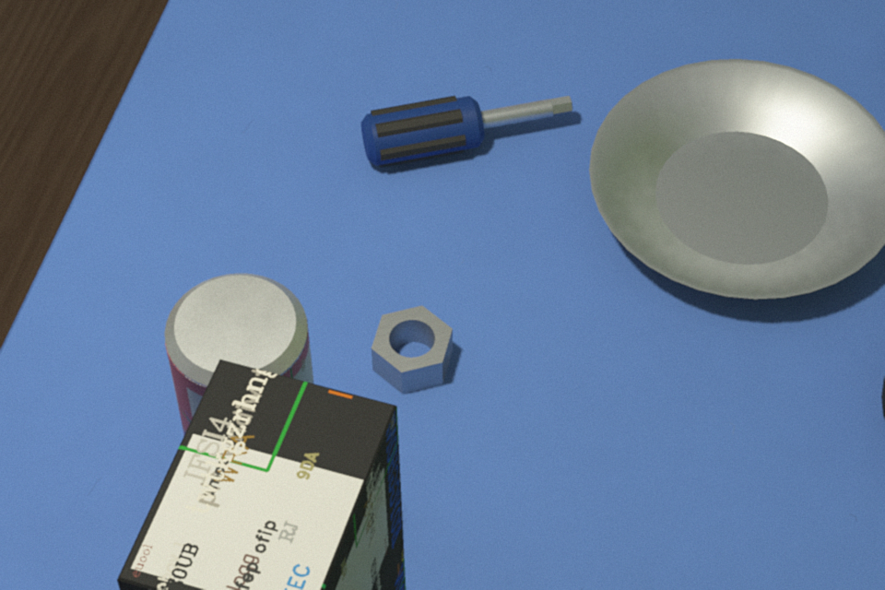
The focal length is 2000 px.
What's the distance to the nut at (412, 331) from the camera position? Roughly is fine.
I'd estimate 89 cm.
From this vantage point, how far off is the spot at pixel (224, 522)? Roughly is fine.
Roughly 65 cm from the viewpoint.
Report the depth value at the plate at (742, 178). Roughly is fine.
95 cm, roughly.
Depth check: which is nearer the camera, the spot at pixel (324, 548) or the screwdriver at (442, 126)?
The spot at pixel (324, 548), it seems.
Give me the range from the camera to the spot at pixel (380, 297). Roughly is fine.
Close to 91 cm.
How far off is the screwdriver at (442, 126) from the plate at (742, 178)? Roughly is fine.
Best guess: 14 cm.
